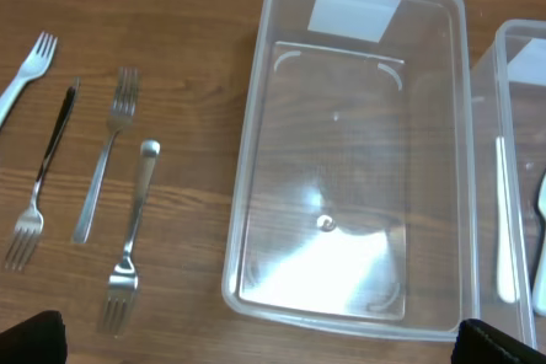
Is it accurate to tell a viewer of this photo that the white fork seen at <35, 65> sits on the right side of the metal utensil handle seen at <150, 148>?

no

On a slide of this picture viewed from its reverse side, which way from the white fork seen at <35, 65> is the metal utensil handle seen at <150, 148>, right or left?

left

